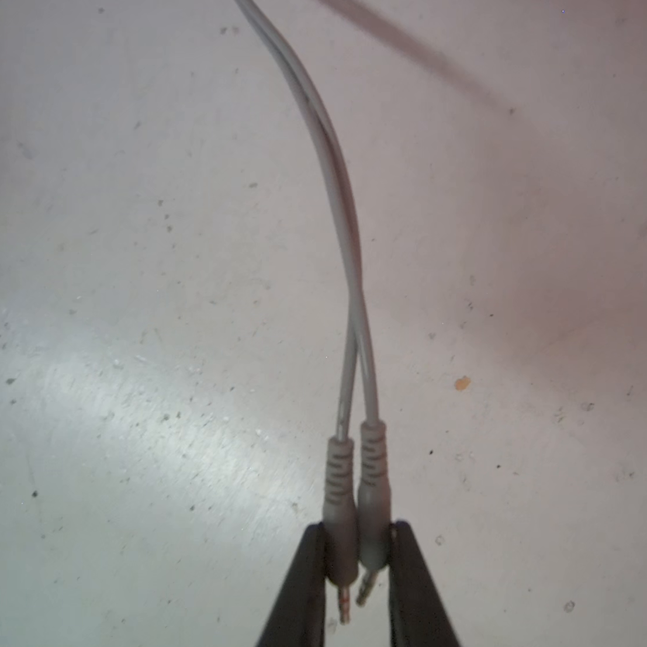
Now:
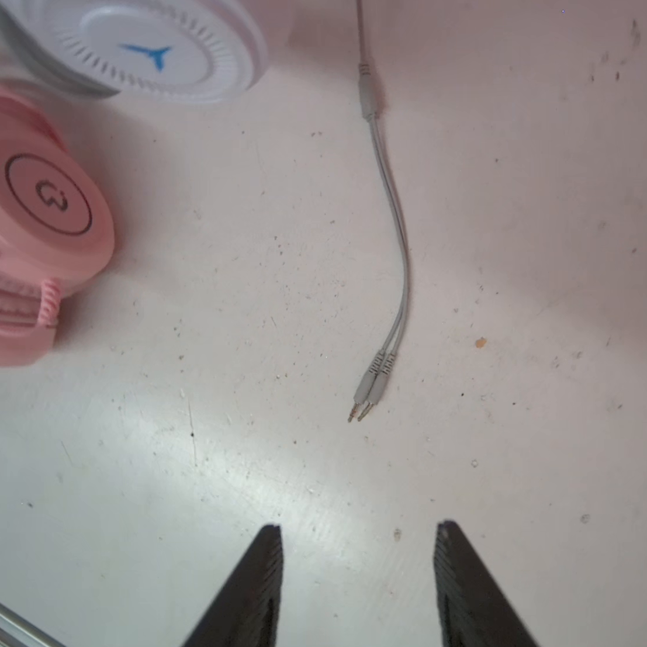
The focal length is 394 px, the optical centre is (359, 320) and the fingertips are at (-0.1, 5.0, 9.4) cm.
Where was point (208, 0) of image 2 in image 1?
out of view
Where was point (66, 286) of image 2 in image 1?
out of view
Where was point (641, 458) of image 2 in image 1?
[646, 537]
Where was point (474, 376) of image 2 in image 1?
[449, 429]
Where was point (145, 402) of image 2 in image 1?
out of view
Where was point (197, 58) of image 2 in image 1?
out of view
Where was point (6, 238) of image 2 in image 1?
out of view
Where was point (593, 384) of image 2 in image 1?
[603, 446]
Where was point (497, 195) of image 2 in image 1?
[507, 167]
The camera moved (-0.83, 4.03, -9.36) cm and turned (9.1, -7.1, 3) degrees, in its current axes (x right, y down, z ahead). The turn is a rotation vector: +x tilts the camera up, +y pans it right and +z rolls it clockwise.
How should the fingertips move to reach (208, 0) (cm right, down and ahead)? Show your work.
Same point in image 1: out of view, so can't triangulate
Estimated depth ~ 12.2 cm
Right of the camera ~ -4.6 cm
Down from the camera ~ -9.3 cm
Offset = (right, down, depth) - fingertips = (-4.6, -9.3, 12.2) - (-0.1, 5.0, 9.4) = (-4.5, -14.3, 2.8) cm
Between the fingers? no
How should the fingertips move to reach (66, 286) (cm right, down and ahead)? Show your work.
Same point in image 1: out of view, so can't triangulate
Estimated depth ~ 25.5 cm
Right of the camera = (x - centre x) * depth / focal length = (66 - 359) * 25.5 / 394 = -19.0 cm
Down from the camera = (y - centre y) * depth / focal length = (286 - 320) * 25.5 / 394 = -2.2 cm
Offset = (right, down, depth) - fingertips = (-19.0, -2.2, 25.5) - (-0.1, 5.0, 9.4) = (-18.9, -7.2, 16.1) cm
Between the fingers? no
